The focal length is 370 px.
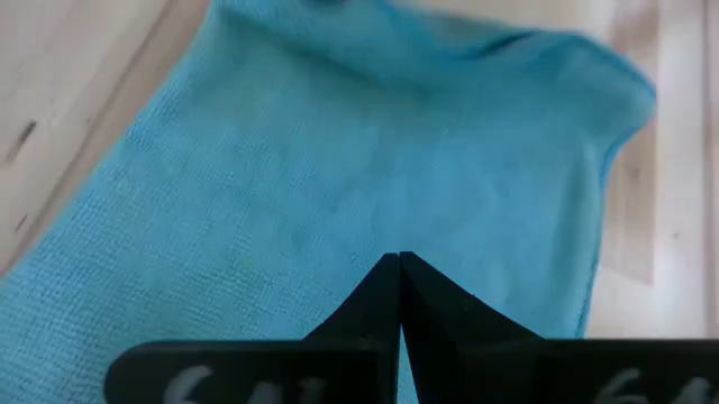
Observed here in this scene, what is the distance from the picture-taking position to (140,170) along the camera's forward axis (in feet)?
0.412

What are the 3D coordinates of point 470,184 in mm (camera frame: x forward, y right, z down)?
(160, 47, -9)

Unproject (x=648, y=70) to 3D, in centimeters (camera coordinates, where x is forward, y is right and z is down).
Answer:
(22.4, 17.8, -8.5)

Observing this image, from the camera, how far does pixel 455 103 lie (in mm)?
168

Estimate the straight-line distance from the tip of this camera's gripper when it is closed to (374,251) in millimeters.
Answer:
33

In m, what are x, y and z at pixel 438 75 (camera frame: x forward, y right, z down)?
(0.165, 0.035, -0.059)

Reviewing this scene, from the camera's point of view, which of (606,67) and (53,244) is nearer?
(53,244)

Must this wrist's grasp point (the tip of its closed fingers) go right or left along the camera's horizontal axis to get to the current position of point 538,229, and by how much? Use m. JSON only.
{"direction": "right", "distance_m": 0.070}

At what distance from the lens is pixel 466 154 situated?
16.3cm

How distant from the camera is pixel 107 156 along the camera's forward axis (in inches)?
4.91

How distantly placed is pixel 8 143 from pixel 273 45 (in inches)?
3.83

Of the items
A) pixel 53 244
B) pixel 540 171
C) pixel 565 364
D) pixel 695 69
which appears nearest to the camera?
pixel 565 364

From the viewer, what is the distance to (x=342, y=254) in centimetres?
13.8

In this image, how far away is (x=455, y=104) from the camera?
0.168 metres

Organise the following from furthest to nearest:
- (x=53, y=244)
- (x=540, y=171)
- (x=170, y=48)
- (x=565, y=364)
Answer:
1. (x=540, y=171)
2. (x=170, y=48)
3. (x=53, y=244)
4. (x=565, y=364)

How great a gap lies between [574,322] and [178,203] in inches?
6.57

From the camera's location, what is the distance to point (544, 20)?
208 mm

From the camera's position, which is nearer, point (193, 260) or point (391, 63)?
point (193, 260)

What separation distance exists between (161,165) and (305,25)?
0.253 feet

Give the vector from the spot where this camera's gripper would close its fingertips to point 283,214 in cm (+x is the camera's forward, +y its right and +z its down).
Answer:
(2.6, -4.0, -1.6)

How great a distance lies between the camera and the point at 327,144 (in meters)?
0.147

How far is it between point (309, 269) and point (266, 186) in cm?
3.5

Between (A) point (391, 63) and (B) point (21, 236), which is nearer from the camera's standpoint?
(B) point (21, 236)

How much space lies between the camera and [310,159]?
0.471 feet

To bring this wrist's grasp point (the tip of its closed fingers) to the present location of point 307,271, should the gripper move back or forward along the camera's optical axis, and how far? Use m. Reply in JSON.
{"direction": "forward", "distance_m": 0.024}

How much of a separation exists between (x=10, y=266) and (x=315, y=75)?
122mm

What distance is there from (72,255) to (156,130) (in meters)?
0.049
